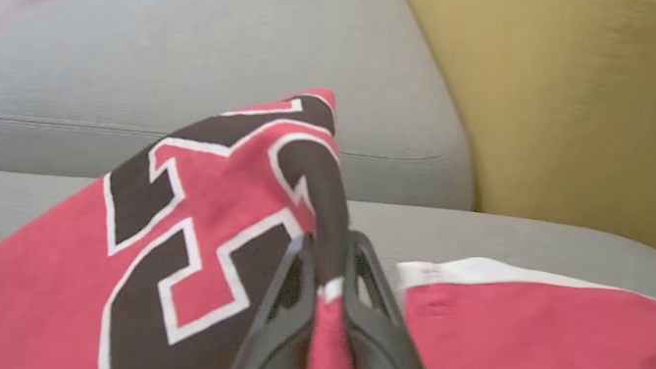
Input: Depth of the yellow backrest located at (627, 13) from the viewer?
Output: I'd say 36.4 cm.
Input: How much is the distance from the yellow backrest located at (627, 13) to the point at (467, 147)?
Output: Around 19.0 cm, point to point.
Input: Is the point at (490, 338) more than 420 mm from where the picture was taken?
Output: no
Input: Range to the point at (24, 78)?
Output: Depth: 46.0 cm.
